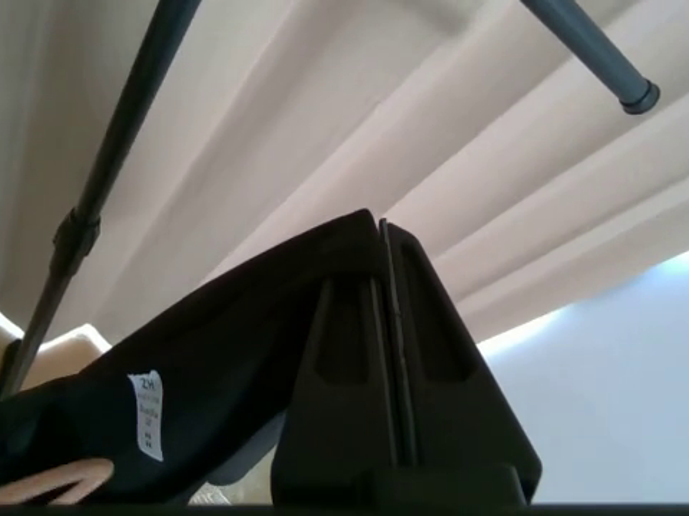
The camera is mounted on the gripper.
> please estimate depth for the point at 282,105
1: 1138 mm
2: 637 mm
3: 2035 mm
2
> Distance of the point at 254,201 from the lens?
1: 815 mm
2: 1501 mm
1
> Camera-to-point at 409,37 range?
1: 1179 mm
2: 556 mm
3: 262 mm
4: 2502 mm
2
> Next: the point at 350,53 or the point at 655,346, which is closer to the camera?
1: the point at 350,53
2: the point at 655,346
1
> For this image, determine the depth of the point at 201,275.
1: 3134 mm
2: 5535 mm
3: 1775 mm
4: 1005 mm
4
